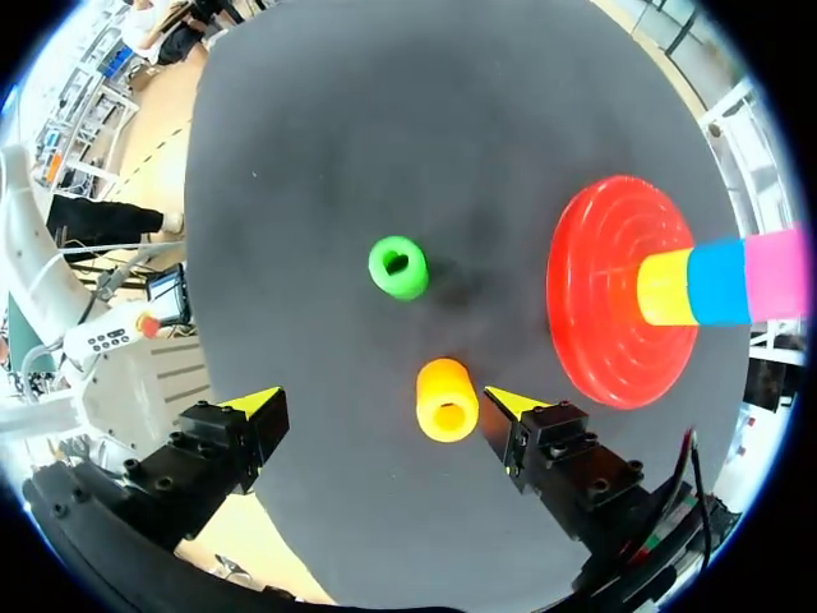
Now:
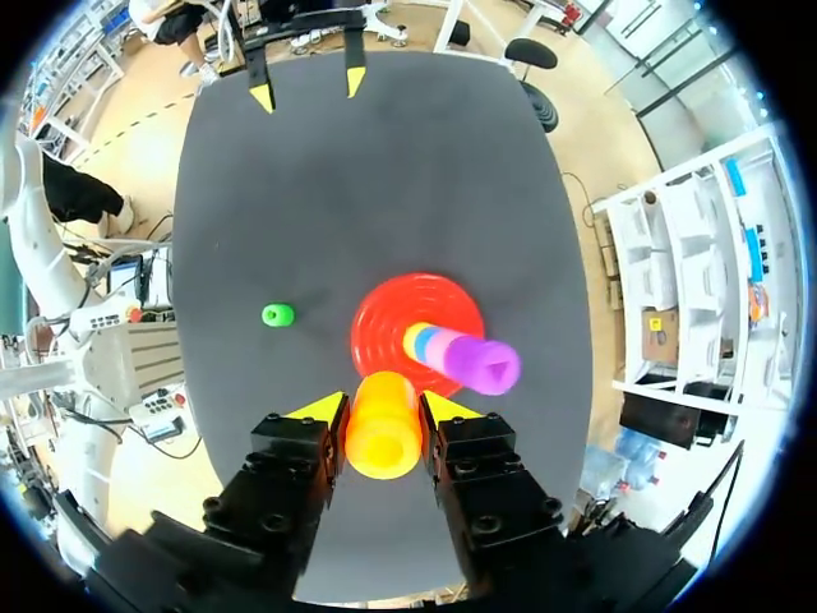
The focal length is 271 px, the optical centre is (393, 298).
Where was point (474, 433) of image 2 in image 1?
on the gripper
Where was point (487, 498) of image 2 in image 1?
on the gripper
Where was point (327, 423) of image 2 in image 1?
on the gripper
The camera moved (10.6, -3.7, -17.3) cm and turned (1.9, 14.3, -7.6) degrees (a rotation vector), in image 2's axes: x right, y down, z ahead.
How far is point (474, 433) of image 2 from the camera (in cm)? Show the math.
Match in image 1: it moves with the camera, so can't triangulate
Depth ≈ 7.8 cm
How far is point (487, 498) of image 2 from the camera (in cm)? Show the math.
Match in image 1: it moves with the camera, so can't triangulate
Depth ≈ 5.3 cm
